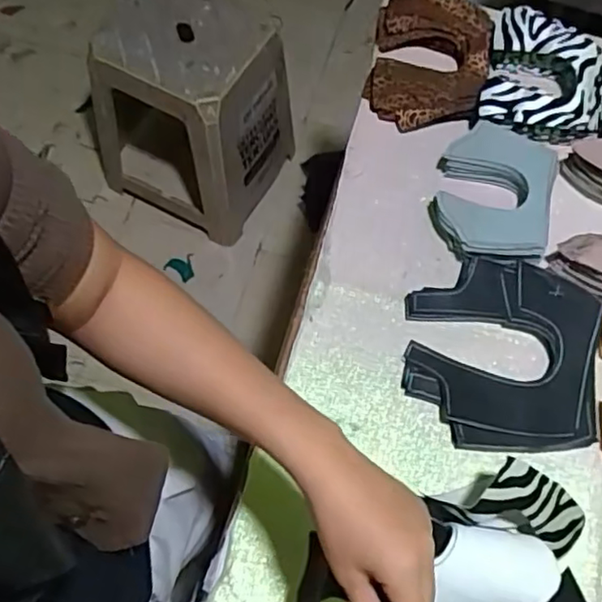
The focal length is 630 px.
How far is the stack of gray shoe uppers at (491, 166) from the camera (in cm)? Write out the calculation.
Opposite edges: (492, 124), (493, 255)
Actual span ≈ 14.2 cm
Apparent span = sqrt((493 - 492)^2 + (255 - 124)^2) = 131 px
Distance from the camera = focal length * actual span / apparent span = 630 * 14.2 / 131 = 68.3 cm
